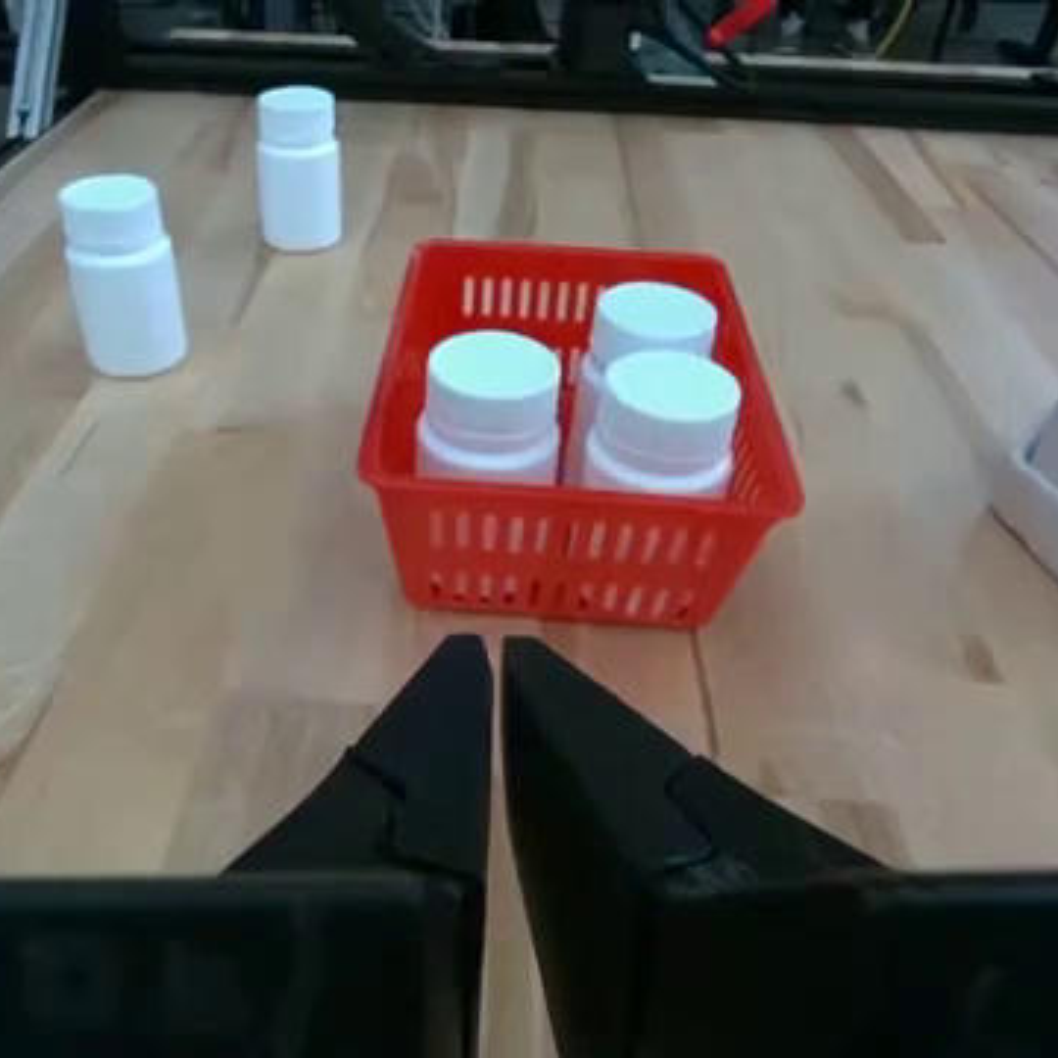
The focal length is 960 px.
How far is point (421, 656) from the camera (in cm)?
27.3
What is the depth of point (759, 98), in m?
0.669
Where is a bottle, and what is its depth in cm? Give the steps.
Location: (119, 251)
Edge pixels: (106, 177), (139, 375)
Apparent span = √((139 − 106)² + (375 − 177)²) = 201 px
Actual span ≈ 7.5 cm
Distance from the camera = focal length × actual span / apparent span = 960 × 7.5 / 201 = 35.8 cm
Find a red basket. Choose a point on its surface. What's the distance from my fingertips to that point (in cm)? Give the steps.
Where the fingertips would meet: at (515, 688), depth ≈ 10.9 cm
Red basket: at (509, 548), depth ≈ 25.6 cm
Forward = object depth − fingertip depth = 25.6 − 10.9 = 14.7 cm
Right of the fingertips ≈ 1.3 cm
Down from the fingertips ≈ -1.2 cm
Total distance = √(forward² + right² + down²) = √(14.7² + 1.3² + (-1.2)²) = 14.8 cm
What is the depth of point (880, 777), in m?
0.243
